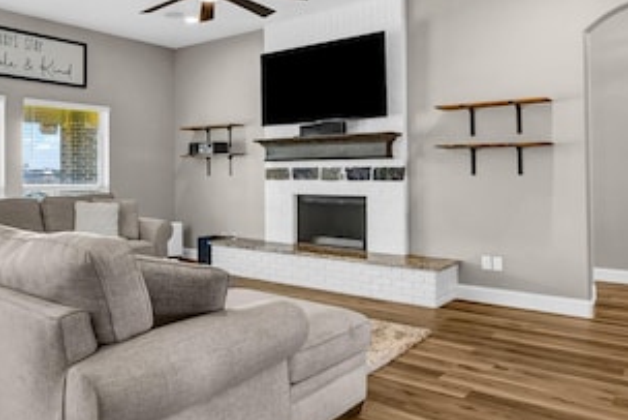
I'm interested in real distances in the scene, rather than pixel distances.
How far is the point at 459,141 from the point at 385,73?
95 cm

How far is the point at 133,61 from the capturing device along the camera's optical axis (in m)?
6.66

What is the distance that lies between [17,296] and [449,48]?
4.61 m

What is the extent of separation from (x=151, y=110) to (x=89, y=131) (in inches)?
37.0

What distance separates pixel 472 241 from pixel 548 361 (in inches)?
64.7

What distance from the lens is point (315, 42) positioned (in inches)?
233

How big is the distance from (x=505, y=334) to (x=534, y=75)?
215cm

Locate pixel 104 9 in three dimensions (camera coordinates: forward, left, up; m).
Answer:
(5.33, 2.22, 2.12)

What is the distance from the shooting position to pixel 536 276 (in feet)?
16.5

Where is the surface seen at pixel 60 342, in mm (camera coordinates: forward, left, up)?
(1429, 692, -359)

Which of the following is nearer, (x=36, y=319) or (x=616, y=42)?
(x=36, y=319)

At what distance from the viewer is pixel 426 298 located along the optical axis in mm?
4963

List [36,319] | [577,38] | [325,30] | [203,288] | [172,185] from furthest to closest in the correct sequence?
[172,185]
[325,30]
[577,38]
[203,288]
[36,319]

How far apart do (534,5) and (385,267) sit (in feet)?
8.35

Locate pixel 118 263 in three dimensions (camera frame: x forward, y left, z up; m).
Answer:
(1.60, 0.60, -0.16)

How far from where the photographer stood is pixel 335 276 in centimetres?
542

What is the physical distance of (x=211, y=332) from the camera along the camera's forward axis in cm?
179

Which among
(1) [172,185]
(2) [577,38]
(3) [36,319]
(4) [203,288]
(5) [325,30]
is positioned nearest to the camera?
(3) [36,319]

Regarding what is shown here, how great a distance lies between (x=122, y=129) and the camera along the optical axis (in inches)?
260

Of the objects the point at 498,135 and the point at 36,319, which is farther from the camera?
the point at 498,135

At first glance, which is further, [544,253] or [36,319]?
[544,253]

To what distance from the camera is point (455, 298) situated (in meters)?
5.32

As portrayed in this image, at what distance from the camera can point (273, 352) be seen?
2.01 metres
